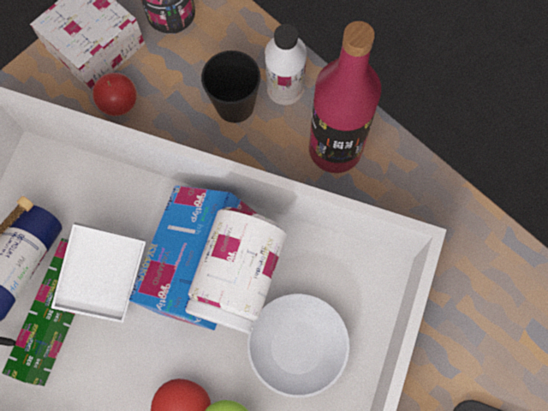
Tell me the distance between the camera and point (43, 64). Roughly is fine.

100cm

Tell me the distance from the viewpoint to point (236, 300). Roughly is fine.

73cm

For the jar at (236, 269) and point (31, 182), whose distance to the camera is larger?

point (31, 182)

Depth estimate for the tray at (98, 272), please. Roughly is fine.

84cm

I want to know how far the bottle at (344, 103) is from the box at (41, 330). Roughly is fine.

46cm

In this picture, how far from the camera is the bottle at (344, 103)? Roughly is fine.

75cm

What's the distance to the box at (41, 330) from the camera position? Roughly is fine.

84cm

How far into the scene is point (21, 329), counting from the camera? Roughly is fine.

84cm

